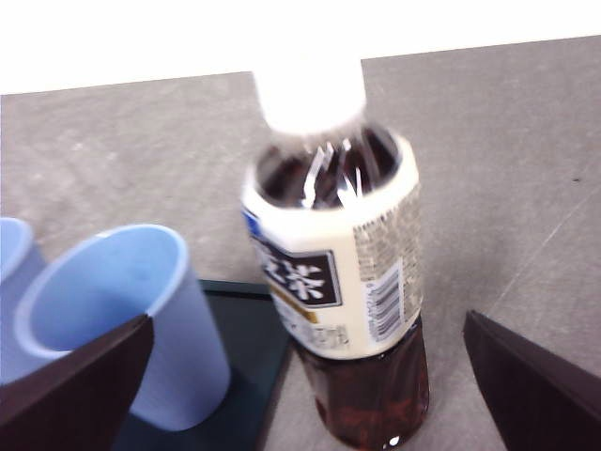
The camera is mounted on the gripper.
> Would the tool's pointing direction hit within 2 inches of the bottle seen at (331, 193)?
yes
